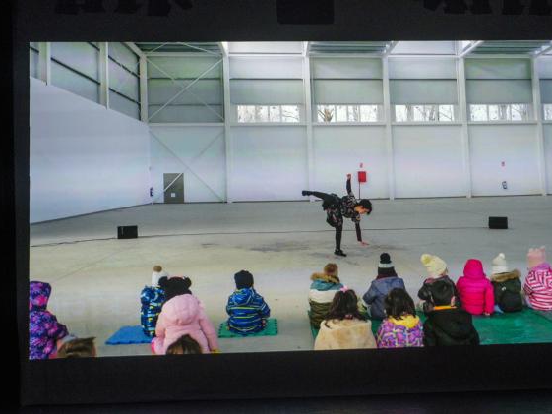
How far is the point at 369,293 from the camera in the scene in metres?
3.53

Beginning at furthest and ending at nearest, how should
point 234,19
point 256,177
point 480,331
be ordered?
1. point 256,177
2. point 480,331
3. point 234,19

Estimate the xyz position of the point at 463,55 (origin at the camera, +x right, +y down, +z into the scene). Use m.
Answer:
(9.39, -7.58, 20.96)

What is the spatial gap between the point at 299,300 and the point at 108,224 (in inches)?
368

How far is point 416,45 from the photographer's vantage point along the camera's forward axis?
21.4 m

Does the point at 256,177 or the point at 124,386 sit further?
the point at 256,177

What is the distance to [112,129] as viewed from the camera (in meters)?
17.1

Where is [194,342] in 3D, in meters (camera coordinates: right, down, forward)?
(-0.49, 0.82, 2.48)

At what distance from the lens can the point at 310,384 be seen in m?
2.40

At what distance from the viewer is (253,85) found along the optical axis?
20.9m

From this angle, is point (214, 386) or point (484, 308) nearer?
point (214, 386)

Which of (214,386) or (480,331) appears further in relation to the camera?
(480,331)

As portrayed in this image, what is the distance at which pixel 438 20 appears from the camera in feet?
8.70

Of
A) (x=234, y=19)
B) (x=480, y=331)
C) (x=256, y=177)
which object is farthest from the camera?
(x=256, y=177)

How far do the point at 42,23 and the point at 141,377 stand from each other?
2.18 metres

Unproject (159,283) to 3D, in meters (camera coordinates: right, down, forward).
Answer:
(-0.89, 0.59, 3.17)

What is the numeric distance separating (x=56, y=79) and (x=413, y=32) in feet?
46.1

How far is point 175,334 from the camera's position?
2491 mm

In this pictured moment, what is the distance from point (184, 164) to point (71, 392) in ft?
62.9

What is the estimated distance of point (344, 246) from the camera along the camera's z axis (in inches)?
303

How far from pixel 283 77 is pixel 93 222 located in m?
12.3

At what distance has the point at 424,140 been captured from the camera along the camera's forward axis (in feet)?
71.4

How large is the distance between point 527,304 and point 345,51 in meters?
19.4
